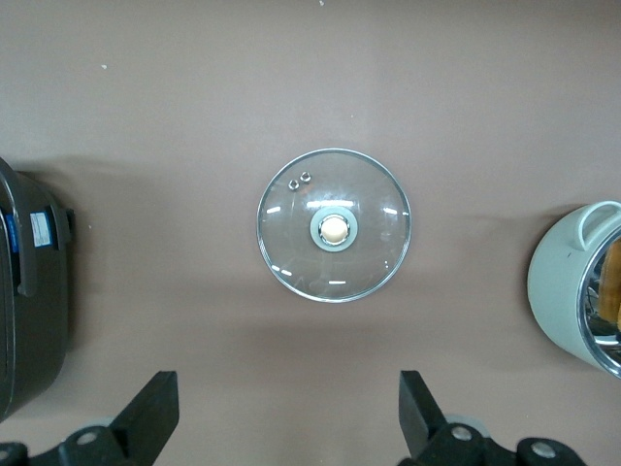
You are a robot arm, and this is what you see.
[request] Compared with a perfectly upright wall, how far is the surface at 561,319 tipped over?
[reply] 1°
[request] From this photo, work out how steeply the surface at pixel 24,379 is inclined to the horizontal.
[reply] 88°
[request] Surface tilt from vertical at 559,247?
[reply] 0°
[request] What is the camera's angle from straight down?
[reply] 6°
